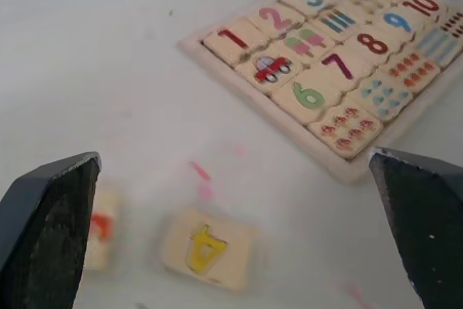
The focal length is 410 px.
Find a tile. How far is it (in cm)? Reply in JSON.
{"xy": [307, 93], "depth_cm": 22.8}
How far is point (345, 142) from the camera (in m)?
0.21
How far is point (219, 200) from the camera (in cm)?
18.7
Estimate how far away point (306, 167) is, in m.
0.20
